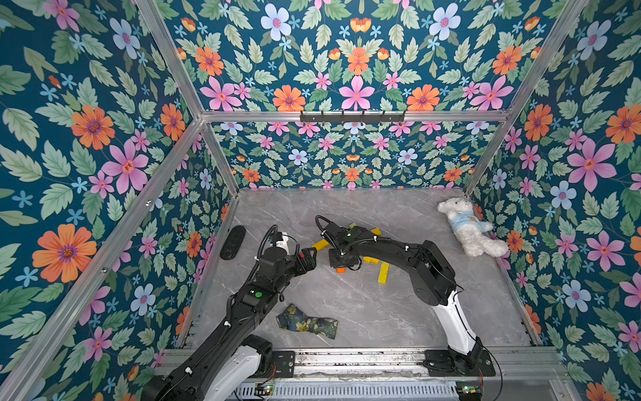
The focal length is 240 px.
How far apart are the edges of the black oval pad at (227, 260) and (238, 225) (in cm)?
16.7
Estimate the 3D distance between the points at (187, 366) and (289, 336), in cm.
41.1
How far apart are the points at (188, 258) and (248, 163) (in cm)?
48.0
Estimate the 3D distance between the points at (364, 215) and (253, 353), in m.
0.692
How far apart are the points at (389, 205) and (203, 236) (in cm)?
83.3
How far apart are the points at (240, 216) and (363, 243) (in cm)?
70.2
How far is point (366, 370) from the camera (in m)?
0.742
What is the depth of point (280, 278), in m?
0.653
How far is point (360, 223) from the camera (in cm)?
110.0
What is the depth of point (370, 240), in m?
0.650
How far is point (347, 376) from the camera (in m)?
0.739
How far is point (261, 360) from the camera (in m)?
0.643
